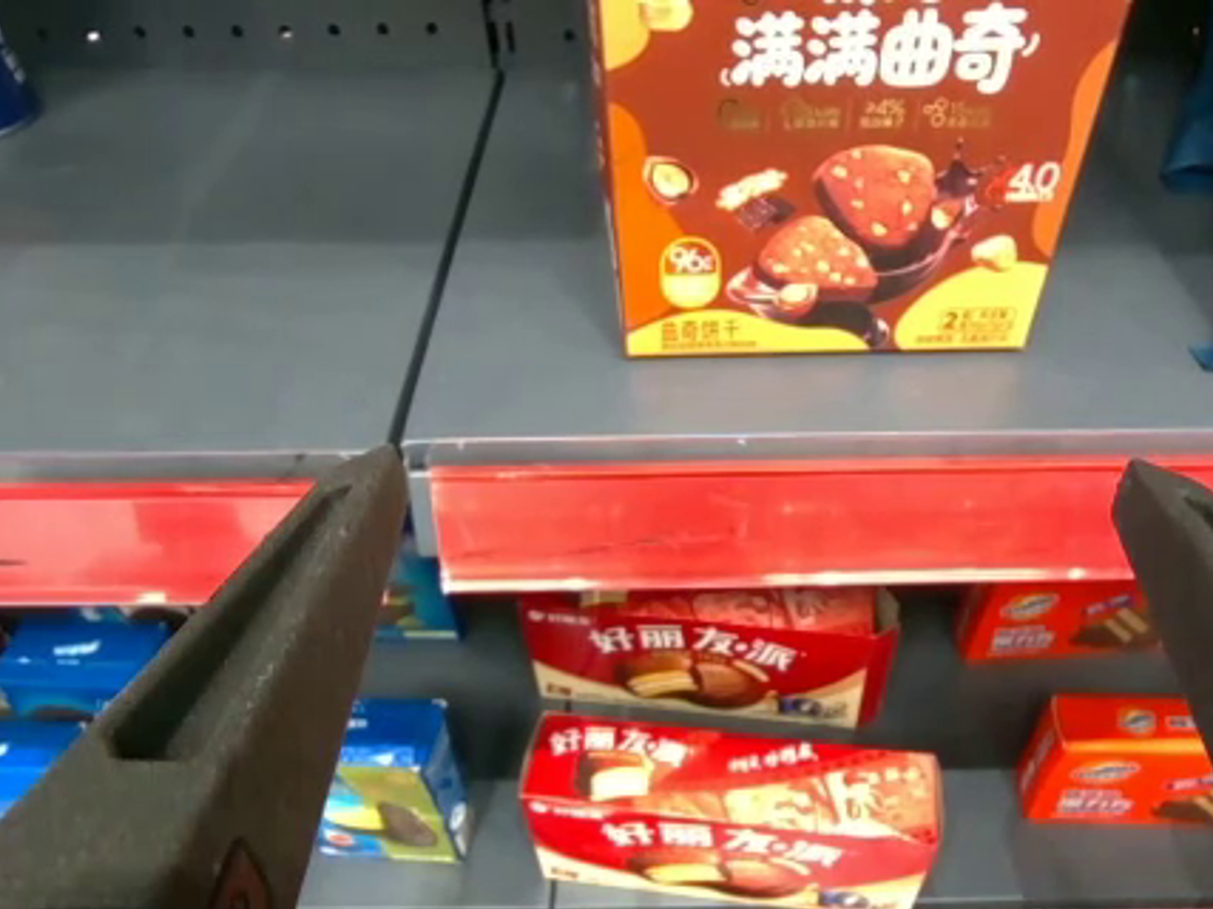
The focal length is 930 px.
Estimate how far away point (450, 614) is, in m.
0.703
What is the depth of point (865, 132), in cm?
25.5
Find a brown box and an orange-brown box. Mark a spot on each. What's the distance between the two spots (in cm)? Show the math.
Brown box: pixel (847, 137), depth ≈ 25.6 cm
Orange-brown box: pixel (683, 810), depth ≈ 51.6 cm
Offset in the image plane ≈ 27.5 cm
Depth offset = 51.6 - 25.6 = 26.0 cm
Total distance = sqrt(offset in the image plane^2 + depth offset^2) = sqrt(27.5^2 + 26.0^2) = 37.8 cm
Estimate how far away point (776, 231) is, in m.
0.278
